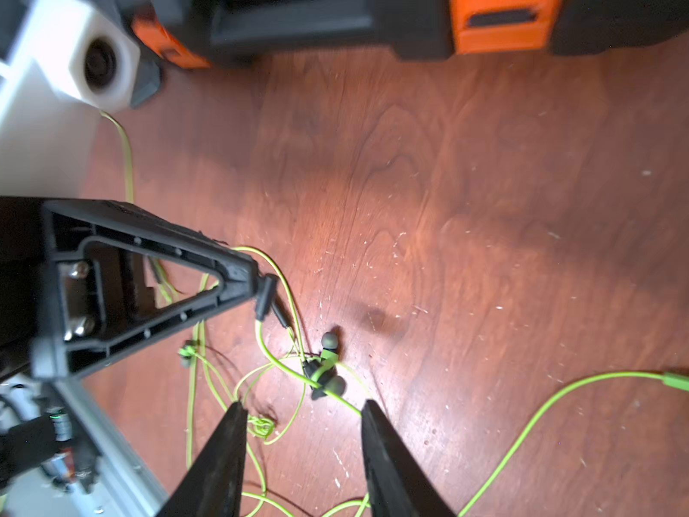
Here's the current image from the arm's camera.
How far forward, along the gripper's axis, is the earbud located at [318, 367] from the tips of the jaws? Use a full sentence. The fingertips would come level with the earbud located at [318, 367] after a forward move of 8.7 cm.
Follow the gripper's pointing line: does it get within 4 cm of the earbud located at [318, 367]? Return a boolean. false
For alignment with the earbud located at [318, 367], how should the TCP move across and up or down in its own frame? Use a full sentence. The sideways and vertical offset from the gripper's axis to the earbud located at [318, 367] is 0.7 cm right and 7.0 cm down.
